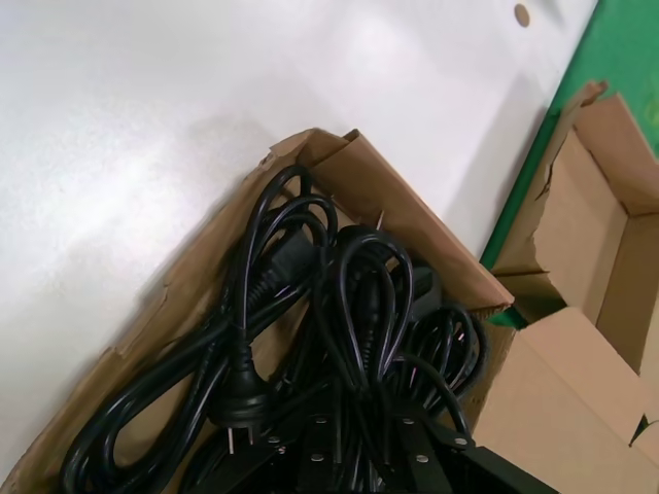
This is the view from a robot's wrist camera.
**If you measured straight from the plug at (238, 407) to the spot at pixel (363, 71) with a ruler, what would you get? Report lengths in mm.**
Best guess: 261 millimetres.

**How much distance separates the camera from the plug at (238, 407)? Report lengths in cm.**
20 centimetres.

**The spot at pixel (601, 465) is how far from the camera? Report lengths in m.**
It's roughly 0.33 metres from the lens.

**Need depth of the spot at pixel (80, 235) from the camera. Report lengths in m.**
The camera is 0.21 metres from the spot at pixel (80, 235).

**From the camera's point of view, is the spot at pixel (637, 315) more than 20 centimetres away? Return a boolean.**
true

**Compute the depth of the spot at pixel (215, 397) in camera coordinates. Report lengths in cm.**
Somewhere near 21 centimetres.

